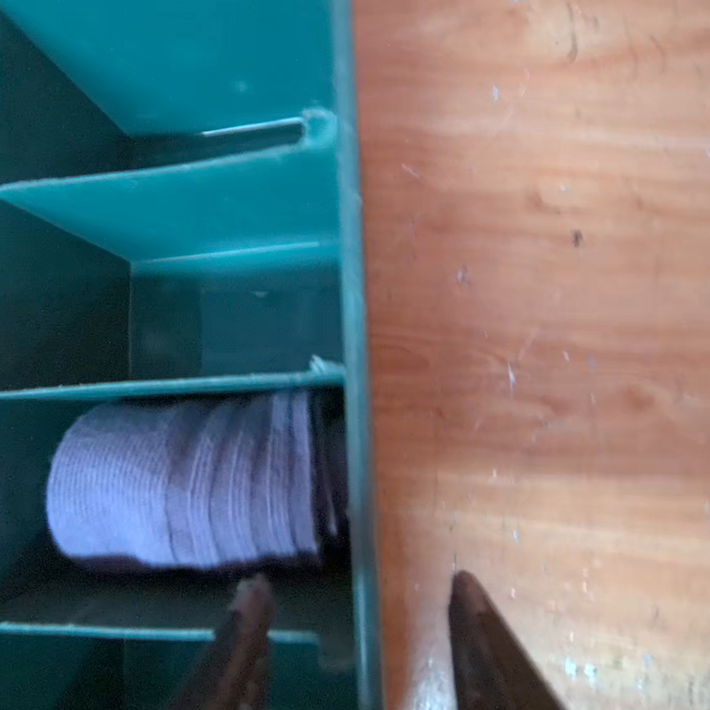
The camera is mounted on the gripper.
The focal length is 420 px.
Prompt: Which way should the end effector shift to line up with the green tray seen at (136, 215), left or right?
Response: Looks like left.

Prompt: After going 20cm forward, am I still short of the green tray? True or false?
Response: False.

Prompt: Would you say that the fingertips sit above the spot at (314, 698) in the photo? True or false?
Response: True.

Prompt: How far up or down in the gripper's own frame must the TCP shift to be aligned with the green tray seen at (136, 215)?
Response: It's 6.3cm up in the gripper's frame.

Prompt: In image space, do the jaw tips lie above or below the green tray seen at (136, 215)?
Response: In the picture, the jaw tips are below the green tray seen at (136, 215).

